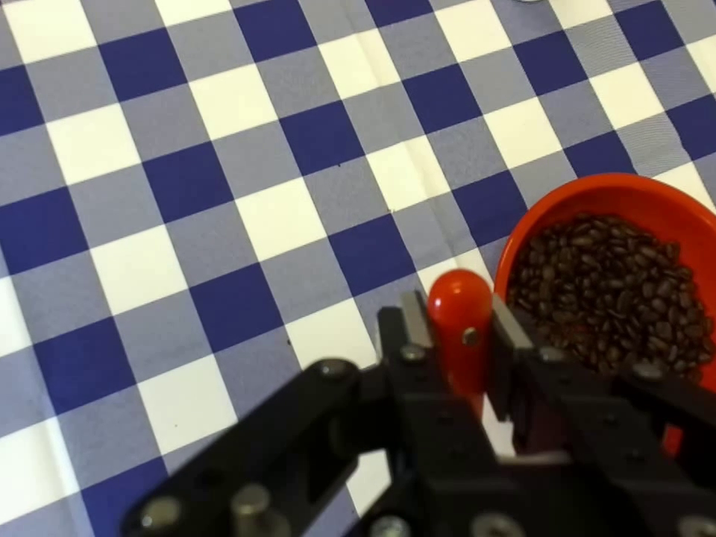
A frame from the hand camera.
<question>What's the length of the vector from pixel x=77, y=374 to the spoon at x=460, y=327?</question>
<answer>I'd say 23.4 centimeters.</answer>
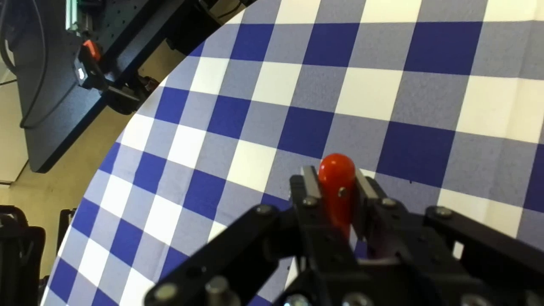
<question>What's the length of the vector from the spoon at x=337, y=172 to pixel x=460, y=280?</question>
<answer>I'd say 7.9 centimeters.</answer>
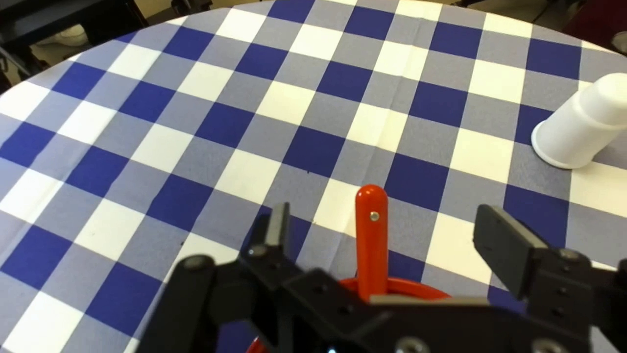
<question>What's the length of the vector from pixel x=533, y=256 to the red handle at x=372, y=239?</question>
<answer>I'd say 7.8 centimeters.</answer>
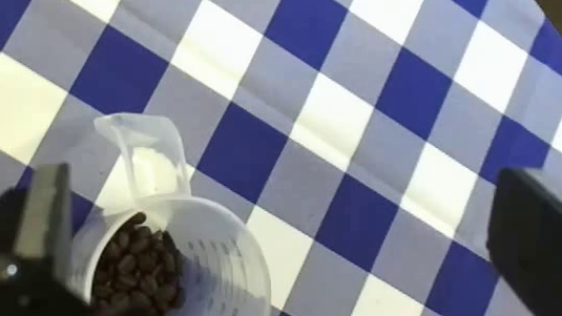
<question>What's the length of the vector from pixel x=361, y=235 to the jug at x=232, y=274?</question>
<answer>I'd say 11.9 centimeters.</answer>
